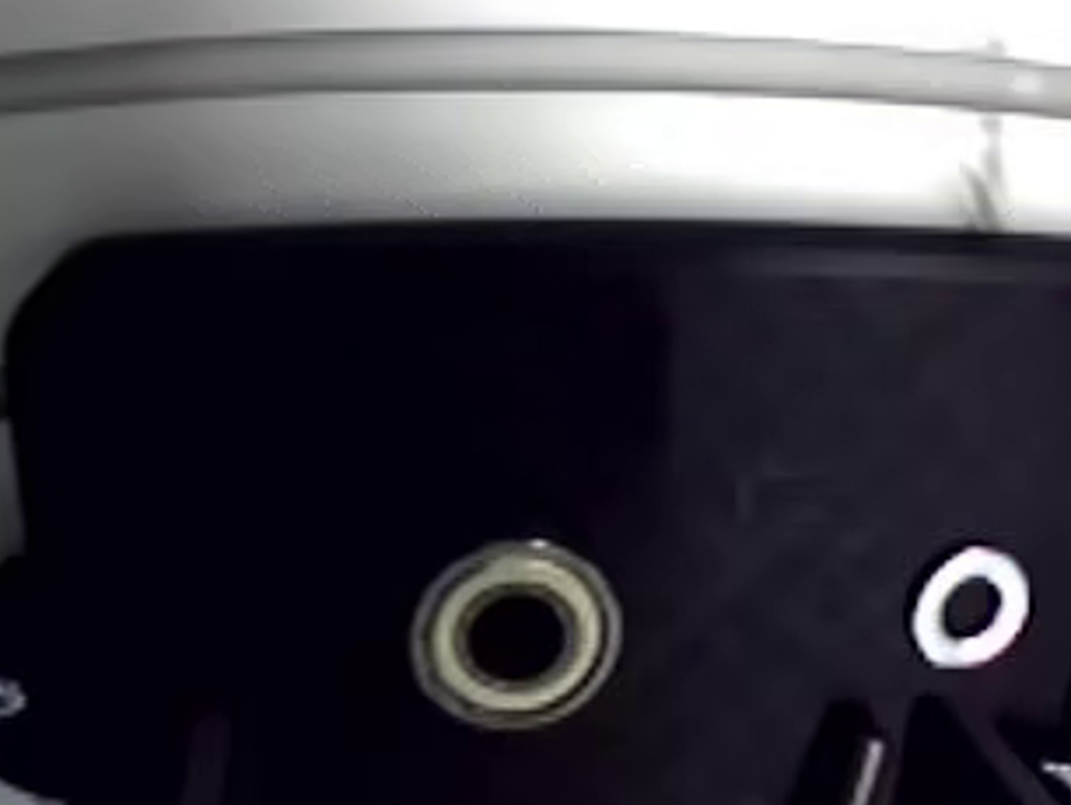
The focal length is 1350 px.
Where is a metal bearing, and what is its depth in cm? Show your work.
Pixel: (526, 575)
Edges: (411, 633), (617, 633)
Apparent size = 617 - 411 = 206 px
Physical size ≈ 3.4 cm
Distance from the camera = focal length × physical size / apparent size = 1350 × 3.4 / 206 = 22.3 cm
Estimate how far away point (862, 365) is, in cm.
20.6
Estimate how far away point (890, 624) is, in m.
0.227
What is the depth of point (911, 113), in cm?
19.3
